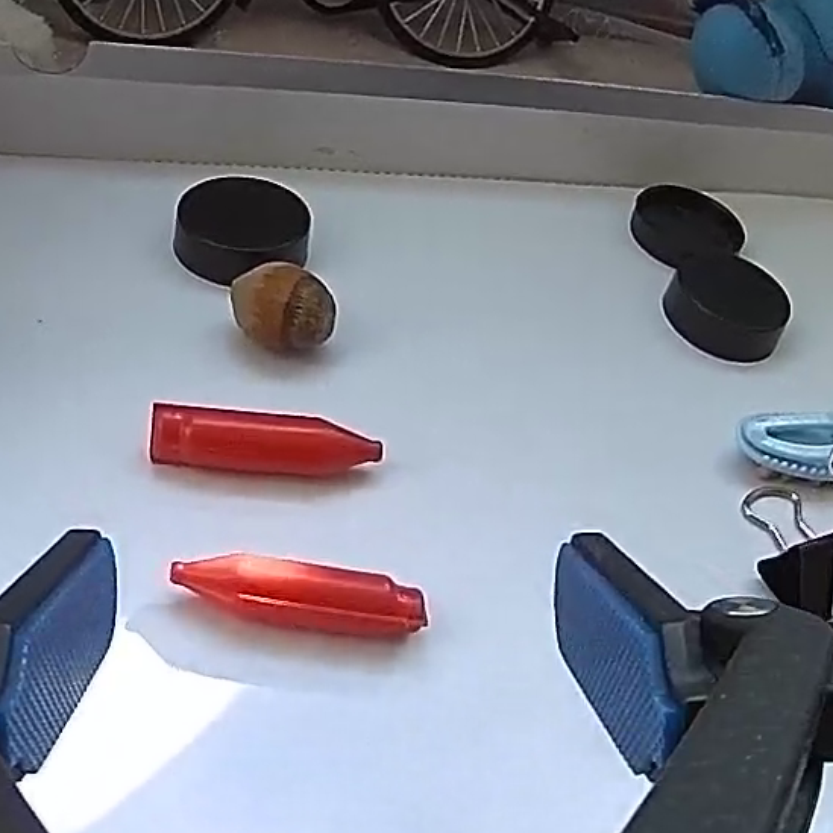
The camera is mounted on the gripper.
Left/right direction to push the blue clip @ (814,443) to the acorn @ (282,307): left.
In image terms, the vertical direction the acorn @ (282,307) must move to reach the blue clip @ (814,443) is down.
